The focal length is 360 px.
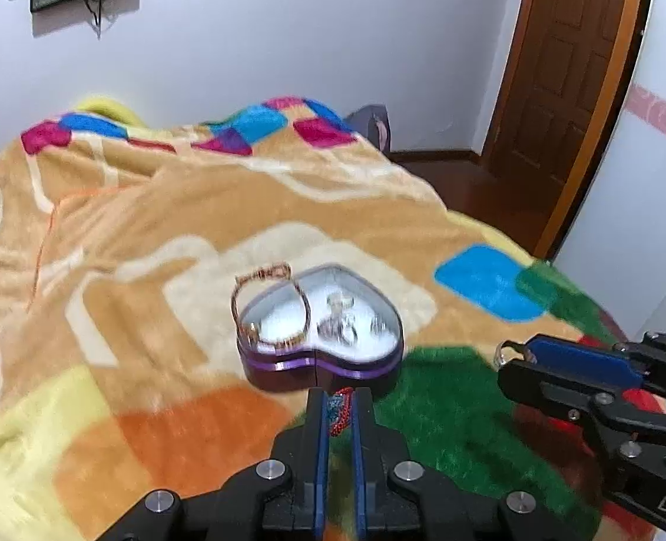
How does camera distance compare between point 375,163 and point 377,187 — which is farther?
point 375,163

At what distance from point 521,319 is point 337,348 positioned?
16.3 cm

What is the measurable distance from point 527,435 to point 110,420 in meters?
0.24

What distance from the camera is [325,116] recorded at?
2.484 feet

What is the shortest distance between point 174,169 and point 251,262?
23.0cm

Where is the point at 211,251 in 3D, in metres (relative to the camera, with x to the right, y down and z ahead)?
(-0.106, -0.018, 0.303)

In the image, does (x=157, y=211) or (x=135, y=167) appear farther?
(x=135, y=167)

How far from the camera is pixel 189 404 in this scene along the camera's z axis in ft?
0.60

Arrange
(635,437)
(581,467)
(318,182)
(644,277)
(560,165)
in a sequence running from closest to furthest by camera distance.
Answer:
(635,437) → (581,467) → (318,182) → (644,277) → (560,165)

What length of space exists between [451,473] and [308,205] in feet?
0.91

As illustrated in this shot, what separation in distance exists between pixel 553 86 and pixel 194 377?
2.06 meters

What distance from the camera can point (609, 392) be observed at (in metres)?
0.10

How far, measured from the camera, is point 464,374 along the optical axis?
0.710ft

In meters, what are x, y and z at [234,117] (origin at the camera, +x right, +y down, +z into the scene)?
(-0.224, -0.354, 0.757)

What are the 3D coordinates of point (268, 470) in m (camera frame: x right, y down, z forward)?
(-0.015, 0.046, 0.074)

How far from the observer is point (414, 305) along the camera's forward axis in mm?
276

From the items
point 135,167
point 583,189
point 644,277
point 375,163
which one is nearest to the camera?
point 135,167

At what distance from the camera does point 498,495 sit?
0.501 feet

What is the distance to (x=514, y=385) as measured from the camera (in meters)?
0.13

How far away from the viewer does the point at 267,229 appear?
0.33 metres

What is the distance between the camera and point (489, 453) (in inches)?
6.87

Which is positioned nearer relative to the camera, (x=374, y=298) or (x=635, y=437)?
(x=635, y=437)

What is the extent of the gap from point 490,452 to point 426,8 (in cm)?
188.3
